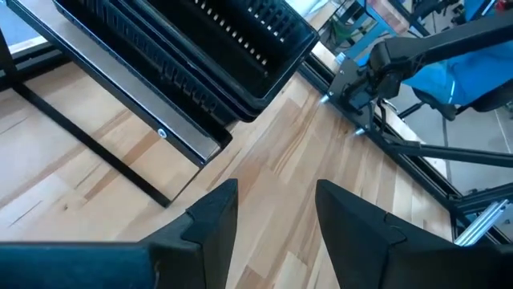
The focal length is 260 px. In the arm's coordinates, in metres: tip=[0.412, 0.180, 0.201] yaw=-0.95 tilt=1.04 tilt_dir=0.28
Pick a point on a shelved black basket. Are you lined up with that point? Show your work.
Shelved black basket: pixel (218, 51)
Where the gripper would land if lowered straight down: (165, 268)
Offset right in the image ≈ -0.023 m, after correcting for the viewing angle (in raw pixels, the point is right of the landing spot)
Offset up in the image ≈ 0.140 m
Image right, in the arm's axes = (cos(yaw), sin(yaw)) = (cos(-0.95), sin(-0.95)) = (0.582, -0.813)
Image up, in the arm's axes = (-sin(yaw), cos(yaw)) = (0.813, 0.582)
Move = offset right · image right + offset up · image up = -0.023 · (0.582, -0.813) + 0.140 · (0.813, 0.582) = (0.100, 0.100) m
New position = tip + move = (0.412, 0.180) + (0.100, 0.100) = (0.512, 0.280) m
Length of the move = √(0.100² + 0.100²) = 0.141 m
Lined up (within 0.02 m)? 0.141 ≥ 0.02, so no
